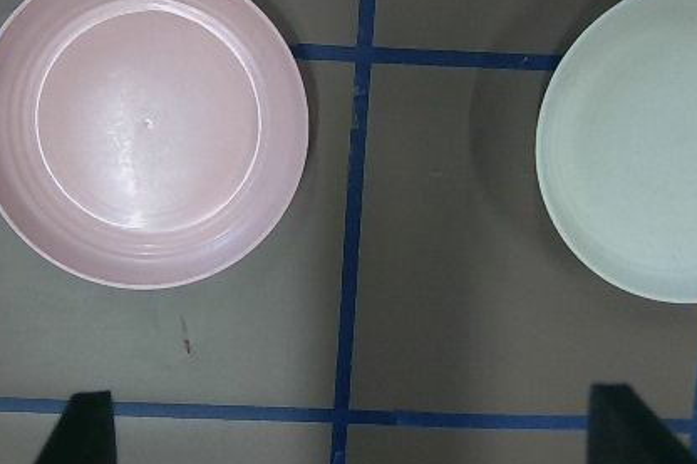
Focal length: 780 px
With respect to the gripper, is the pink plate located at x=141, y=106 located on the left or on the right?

Left

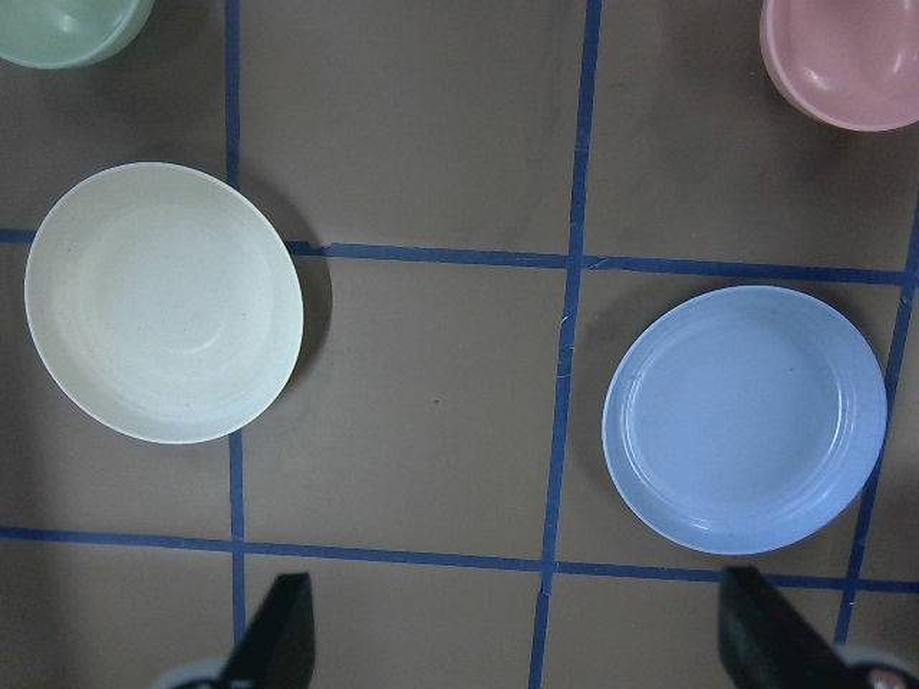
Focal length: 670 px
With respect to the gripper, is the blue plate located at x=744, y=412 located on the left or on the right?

Right

